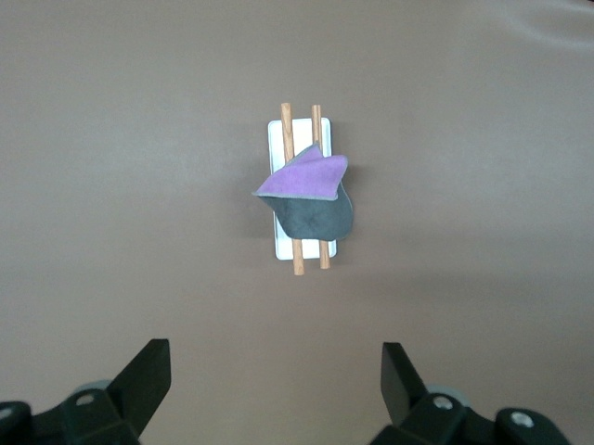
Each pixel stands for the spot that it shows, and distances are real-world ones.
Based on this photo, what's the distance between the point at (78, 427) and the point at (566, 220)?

30.1 in

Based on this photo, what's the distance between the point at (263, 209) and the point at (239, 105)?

7.2 in

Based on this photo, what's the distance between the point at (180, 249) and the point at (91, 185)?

7.6 in

